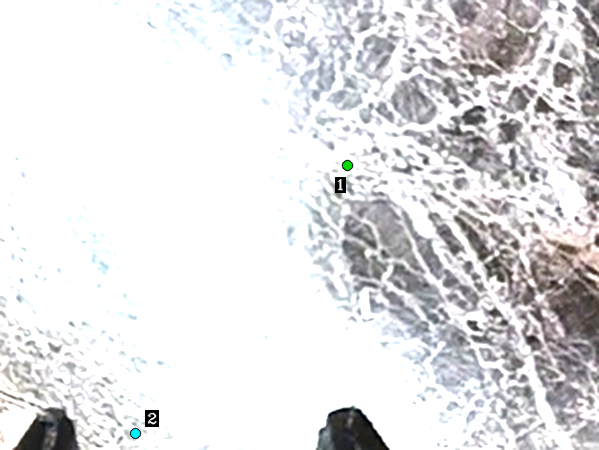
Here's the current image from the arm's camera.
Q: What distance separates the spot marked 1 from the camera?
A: 120mm
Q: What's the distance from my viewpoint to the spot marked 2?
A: 146mm
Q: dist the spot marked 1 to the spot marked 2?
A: 76mm
